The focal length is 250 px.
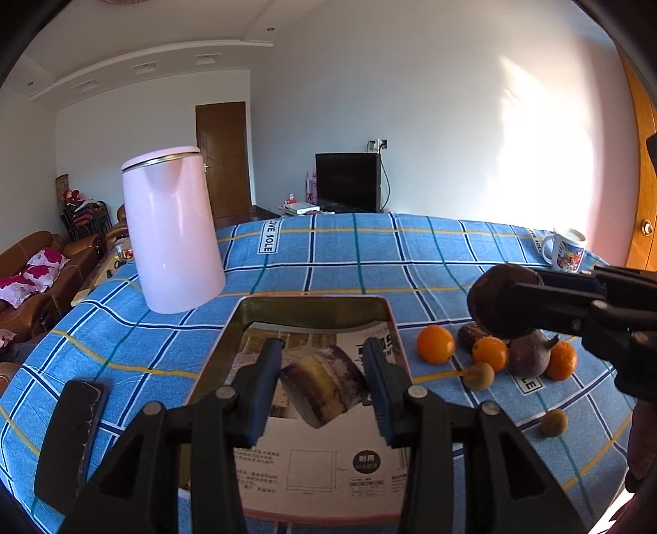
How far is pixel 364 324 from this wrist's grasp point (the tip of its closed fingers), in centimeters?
14.2

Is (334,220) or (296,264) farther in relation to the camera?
(334,220)

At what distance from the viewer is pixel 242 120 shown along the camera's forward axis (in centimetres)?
355.5

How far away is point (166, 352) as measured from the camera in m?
0.231

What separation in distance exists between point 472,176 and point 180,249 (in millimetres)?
1425

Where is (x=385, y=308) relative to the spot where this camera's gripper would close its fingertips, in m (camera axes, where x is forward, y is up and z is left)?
(0.109, 0.008, -0.063)

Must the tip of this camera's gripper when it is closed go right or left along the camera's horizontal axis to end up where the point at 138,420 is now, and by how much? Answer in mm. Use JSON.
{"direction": "left", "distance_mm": 58}

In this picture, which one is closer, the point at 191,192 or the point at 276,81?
the point at 191,192

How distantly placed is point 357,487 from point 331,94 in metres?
2.510

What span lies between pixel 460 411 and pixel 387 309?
16.5 centimetres

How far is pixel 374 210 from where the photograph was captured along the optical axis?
1658 mm

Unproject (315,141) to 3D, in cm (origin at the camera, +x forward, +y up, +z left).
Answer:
(228.7, 142.7, 5.9)

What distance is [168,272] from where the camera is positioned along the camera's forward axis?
285mm

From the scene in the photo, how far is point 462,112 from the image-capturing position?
39.39 inches

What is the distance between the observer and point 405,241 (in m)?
0.436

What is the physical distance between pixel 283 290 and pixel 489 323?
0.284 m

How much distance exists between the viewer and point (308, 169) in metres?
2.562

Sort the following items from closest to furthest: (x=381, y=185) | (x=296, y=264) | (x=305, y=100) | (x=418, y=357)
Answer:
1. (x=418, y=357)
2. (x=296, y=264)
3. (x=381, y=185)
4. (x=305, y=100)

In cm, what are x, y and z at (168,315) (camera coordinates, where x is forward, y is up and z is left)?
(29.7, -4.7, 21.0)

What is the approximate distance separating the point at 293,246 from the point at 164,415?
0.387 m

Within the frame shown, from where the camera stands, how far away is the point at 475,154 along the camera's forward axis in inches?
41.49

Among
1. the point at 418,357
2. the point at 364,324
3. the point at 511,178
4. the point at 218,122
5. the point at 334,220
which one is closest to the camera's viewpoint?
the point at 418,357

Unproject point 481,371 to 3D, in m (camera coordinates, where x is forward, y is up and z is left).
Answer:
(0.176, -0.079, -0.139)

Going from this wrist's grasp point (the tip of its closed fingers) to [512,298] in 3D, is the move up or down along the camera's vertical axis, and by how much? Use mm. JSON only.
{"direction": "up", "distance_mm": 27}

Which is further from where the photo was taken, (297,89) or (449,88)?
(297,89)

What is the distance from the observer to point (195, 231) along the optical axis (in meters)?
0.297

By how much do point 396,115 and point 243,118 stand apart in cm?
331.5
